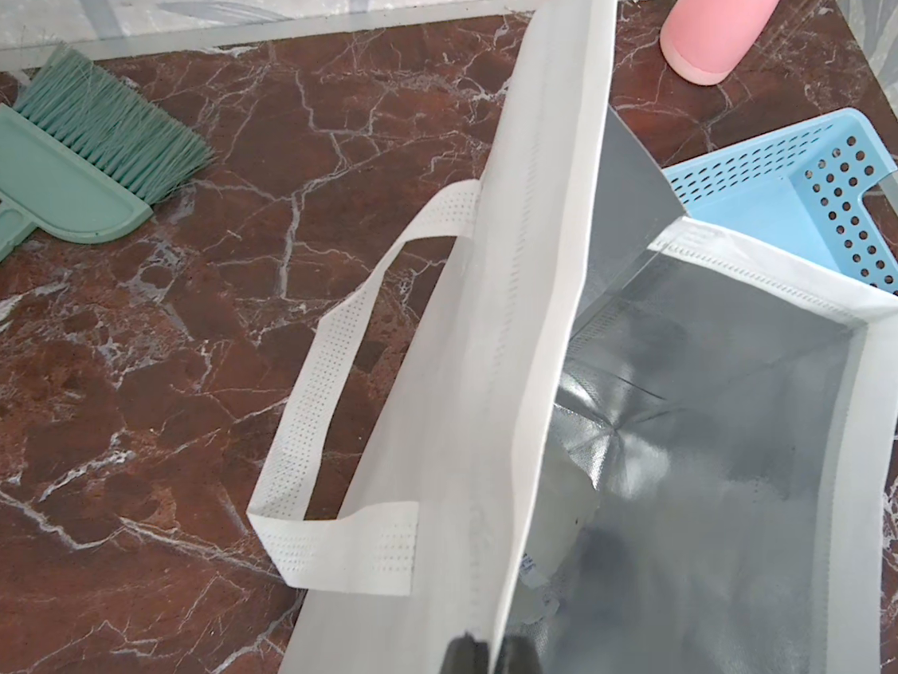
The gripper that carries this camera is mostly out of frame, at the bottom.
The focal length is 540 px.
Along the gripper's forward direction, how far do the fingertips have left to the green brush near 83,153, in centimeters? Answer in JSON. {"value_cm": 34.0}
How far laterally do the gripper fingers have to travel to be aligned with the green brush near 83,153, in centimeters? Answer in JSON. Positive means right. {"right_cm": -29.0}
